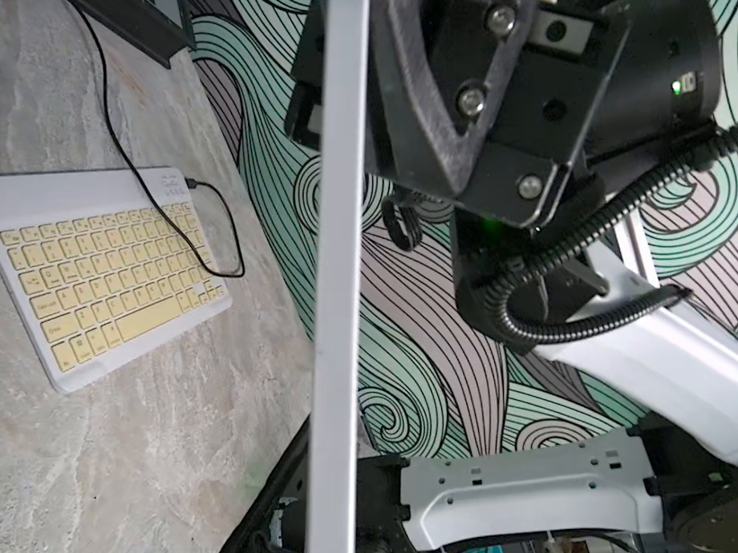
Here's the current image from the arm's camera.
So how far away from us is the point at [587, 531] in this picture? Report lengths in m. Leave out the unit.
0.454
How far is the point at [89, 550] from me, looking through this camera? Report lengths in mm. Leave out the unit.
334
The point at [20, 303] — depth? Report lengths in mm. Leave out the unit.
340
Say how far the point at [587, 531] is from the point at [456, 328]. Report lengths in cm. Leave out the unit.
34.9
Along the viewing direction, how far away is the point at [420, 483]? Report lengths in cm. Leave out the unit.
48.3
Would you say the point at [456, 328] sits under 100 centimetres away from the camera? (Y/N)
Y.
